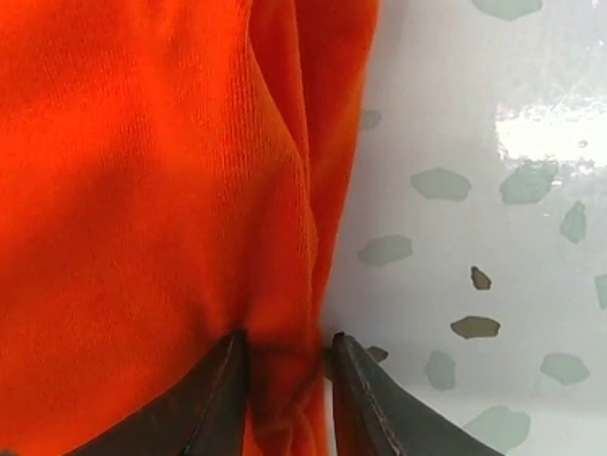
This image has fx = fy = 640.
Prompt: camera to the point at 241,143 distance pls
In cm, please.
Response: 11cm.

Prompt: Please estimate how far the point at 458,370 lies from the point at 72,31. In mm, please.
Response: Straight line: 108mm.

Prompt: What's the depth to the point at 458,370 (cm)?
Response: Its depth is about 15cm.

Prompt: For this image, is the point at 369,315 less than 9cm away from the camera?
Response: no

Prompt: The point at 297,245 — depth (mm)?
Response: Roughly 124mm.

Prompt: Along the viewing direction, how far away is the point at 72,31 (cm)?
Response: The point at 72,31 sits about 11cm away.

